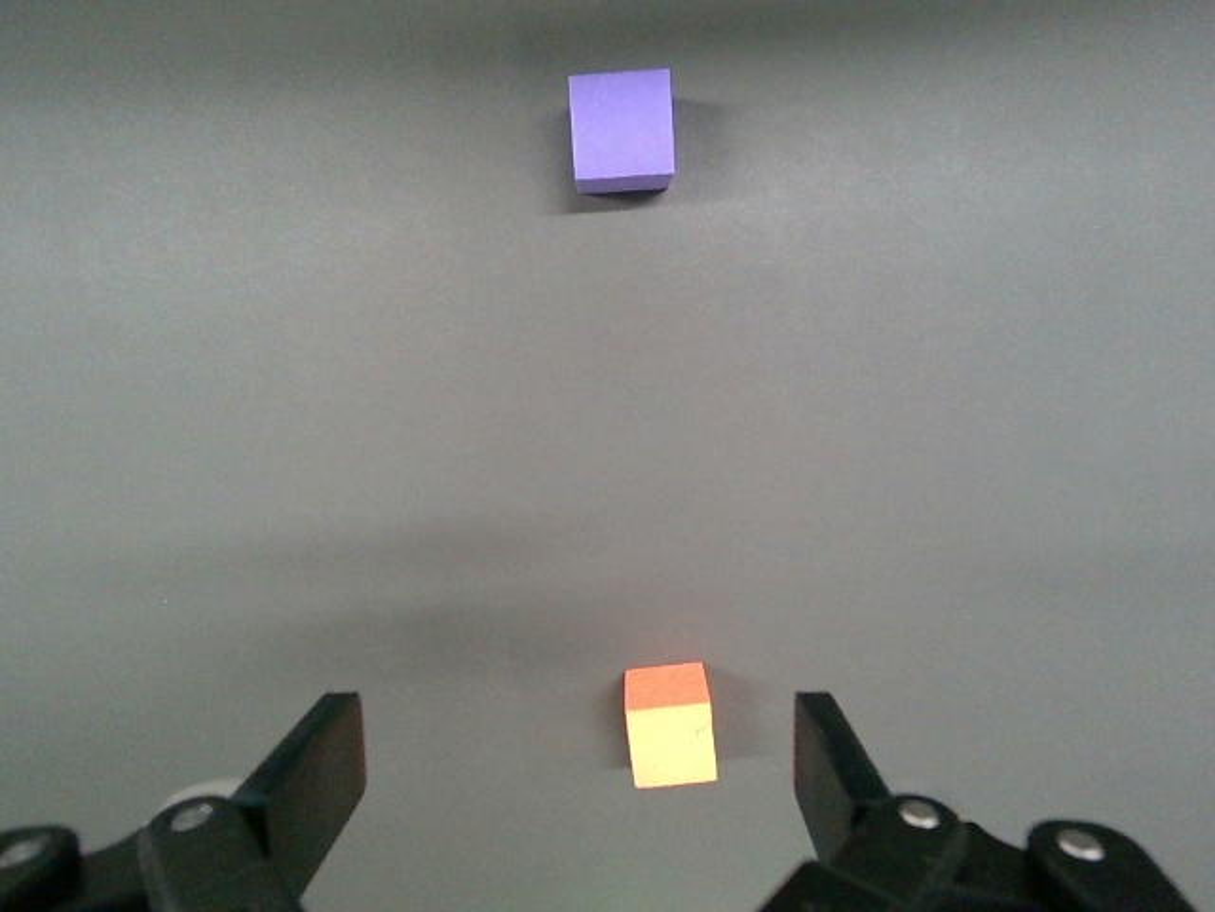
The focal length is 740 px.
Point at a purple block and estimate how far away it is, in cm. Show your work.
Pixel: (621, 122)
Edge pixels: (571, 134), (673, 128)
Apparent size = sqrt((673 - 571)**2 + (134 - 128)**2) = 102 px
Actual size ~ 6.1 cm
Depth = focal length * actual size / apparent size = 740 * 6.1 / 102 = 44.3 cm
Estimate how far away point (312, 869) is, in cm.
12.6
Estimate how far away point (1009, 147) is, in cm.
48.8
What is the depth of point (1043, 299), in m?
0.51
